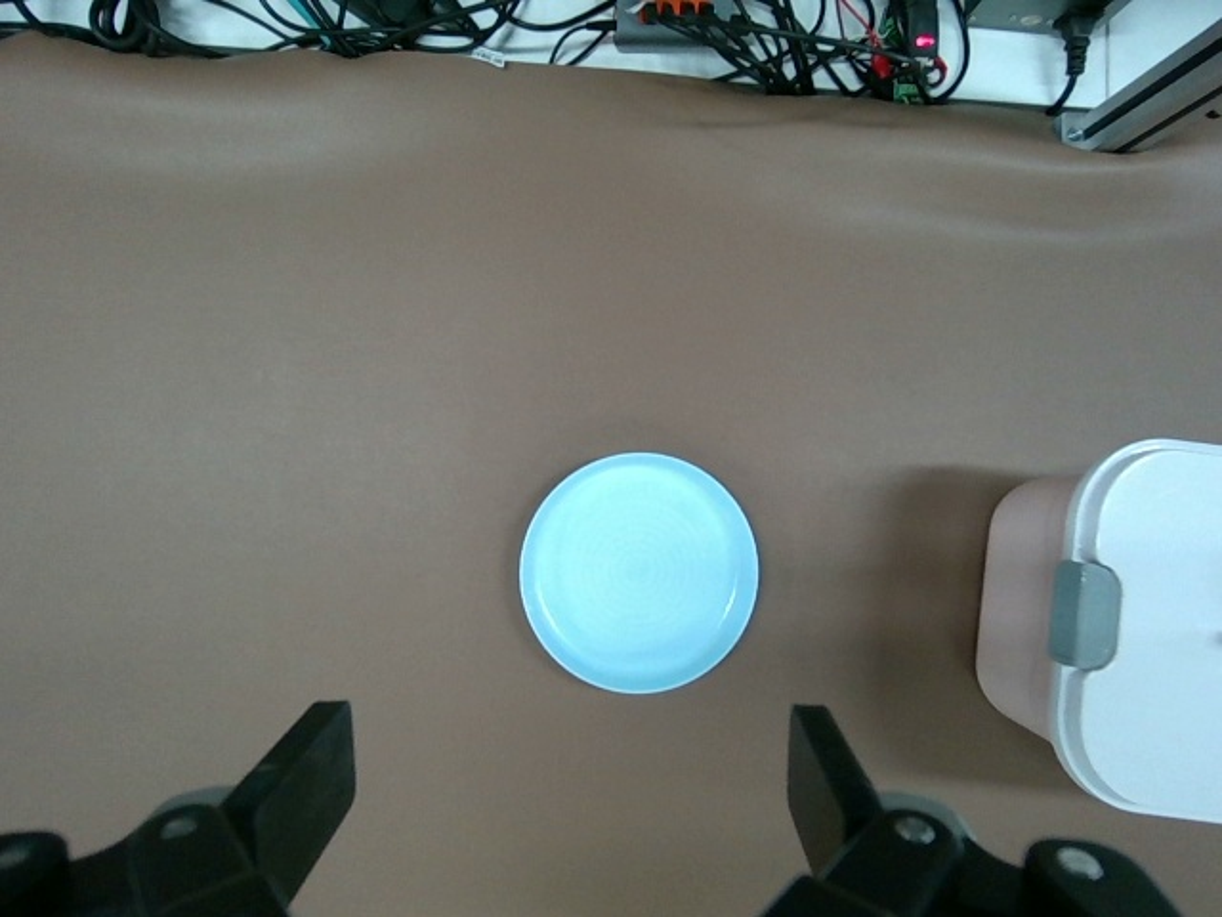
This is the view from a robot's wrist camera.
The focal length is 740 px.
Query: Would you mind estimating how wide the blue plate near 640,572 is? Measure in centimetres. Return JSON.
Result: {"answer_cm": 18.7}
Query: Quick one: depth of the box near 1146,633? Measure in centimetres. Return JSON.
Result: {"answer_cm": 46.0}
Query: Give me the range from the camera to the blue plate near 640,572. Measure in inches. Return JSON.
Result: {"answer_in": 23.1}
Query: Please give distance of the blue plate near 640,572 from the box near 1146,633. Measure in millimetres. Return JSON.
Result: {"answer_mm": 339}
